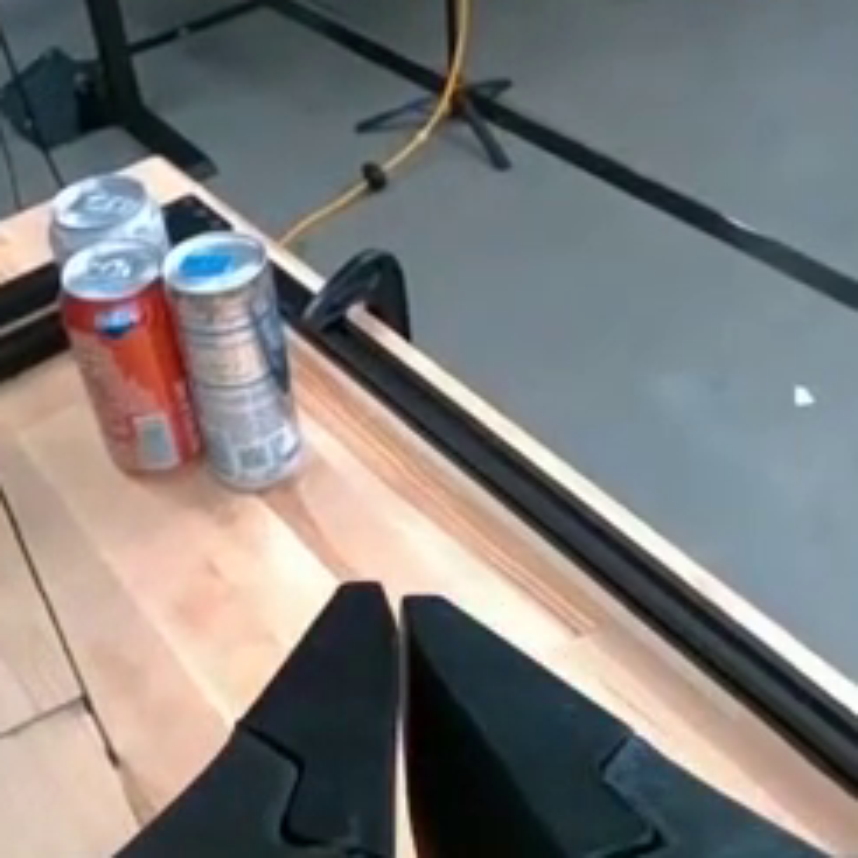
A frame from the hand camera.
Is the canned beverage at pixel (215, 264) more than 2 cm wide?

yes

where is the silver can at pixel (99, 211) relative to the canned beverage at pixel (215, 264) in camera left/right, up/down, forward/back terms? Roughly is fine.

7 cm to the left, 4 cm up, 7 cm forward

